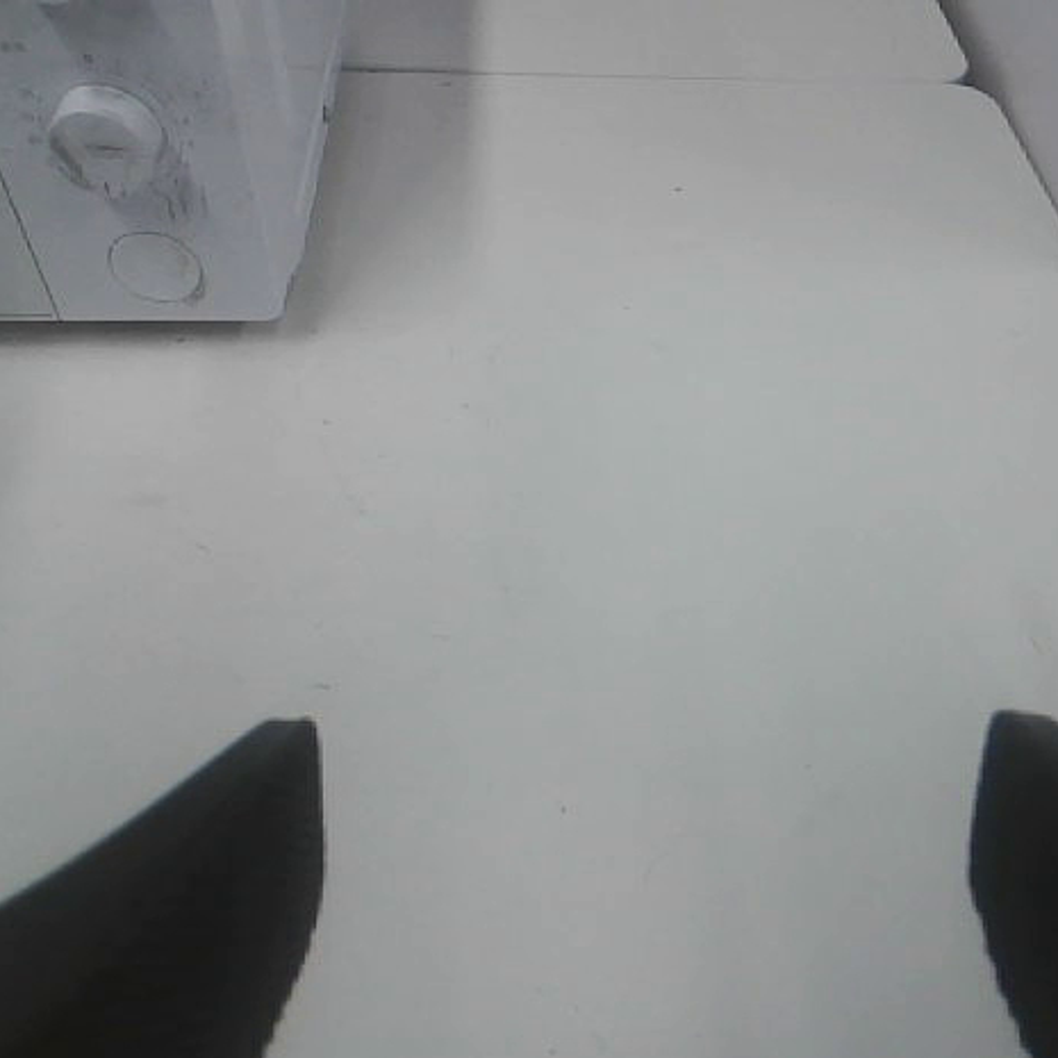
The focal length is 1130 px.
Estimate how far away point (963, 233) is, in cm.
60.8
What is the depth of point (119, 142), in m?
0.412
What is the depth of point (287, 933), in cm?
10.7
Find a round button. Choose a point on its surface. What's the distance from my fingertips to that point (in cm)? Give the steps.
Where the fingertips would meet: pixel (651, 798), depth ≈ 12.0 cm
Round button: pixel (153, 262), depth ≈ 47.2 cm
Forward = object depth - fingertip depth = 47.2 - 12.0 = 35.2 cm
Right of the fingertips ≈ -20.5 cm
Down from the fingertips ≈ -13.0 cm
Distance = √(forward² + right² + down²) = √(35.2² + (-20.5)² + (-13.0)²) = 42.8 cm
